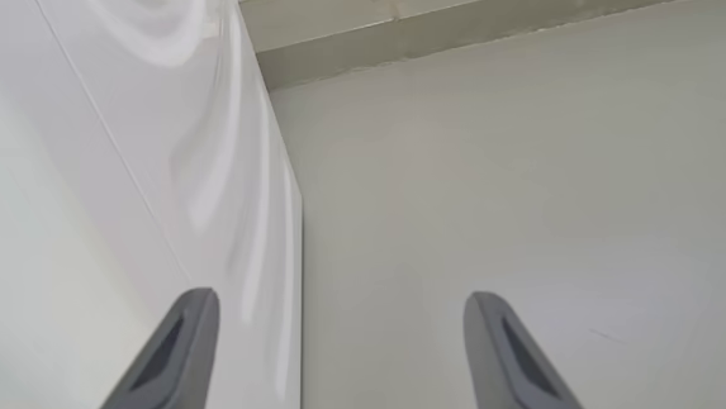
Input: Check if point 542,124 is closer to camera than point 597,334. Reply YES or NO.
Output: NO
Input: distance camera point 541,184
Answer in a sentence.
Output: That's 64.4 centimetres.
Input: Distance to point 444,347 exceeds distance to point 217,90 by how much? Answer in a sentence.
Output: Point 444,347 sits 9.8 centimetres further back.
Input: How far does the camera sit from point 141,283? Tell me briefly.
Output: Maybe 26.9 centimetres.
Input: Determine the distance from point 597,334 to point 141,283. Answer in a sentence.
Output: It's about 38.4 centimetres.
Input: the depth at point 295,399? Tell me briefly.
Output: Roughly 50.3 centimetres from the viewpoint.
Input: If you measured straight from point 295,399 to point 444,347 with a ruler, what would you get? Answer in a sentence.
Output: They're about 13.2 centimetres apart.
